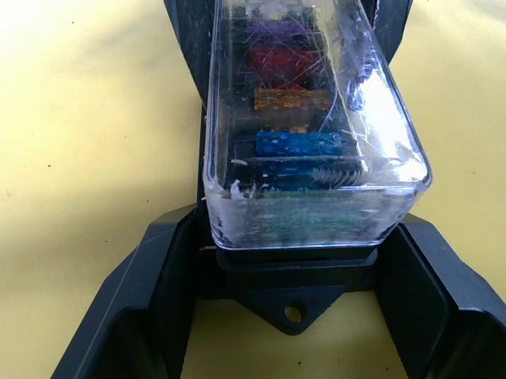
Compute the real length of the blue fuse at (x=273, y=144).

approximately 17 millimeters

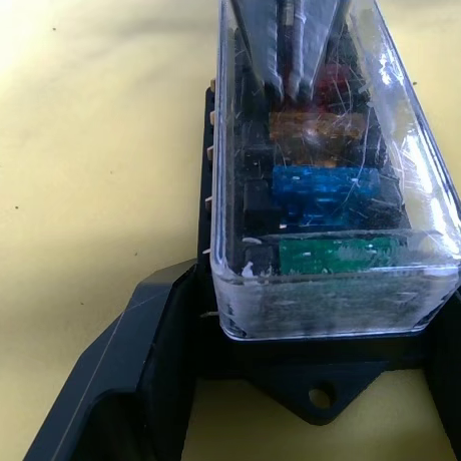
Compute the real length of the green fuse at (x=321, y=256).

approximately 18 millimeters

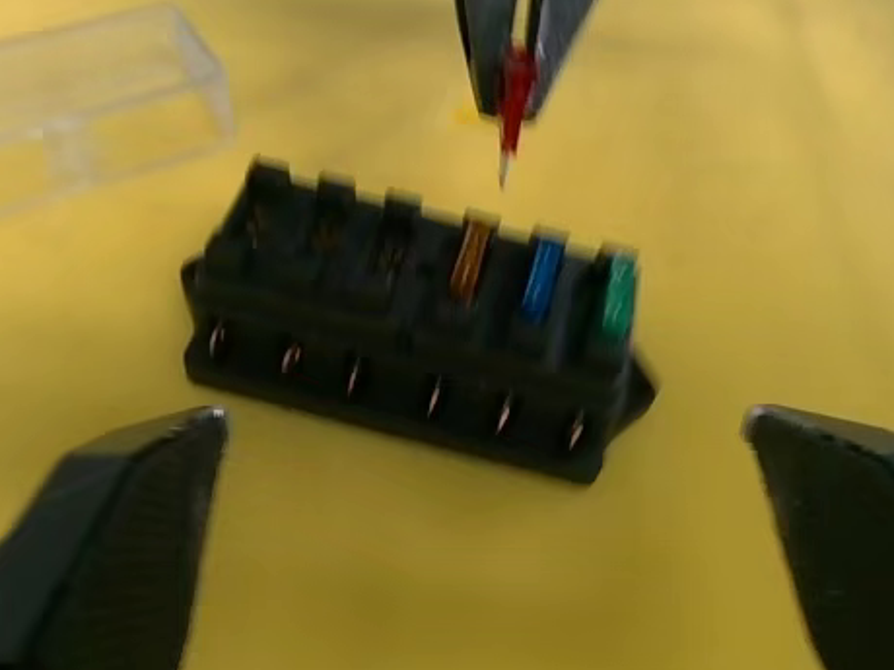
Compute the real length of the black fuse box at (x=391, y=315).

approximately 103 millimeters

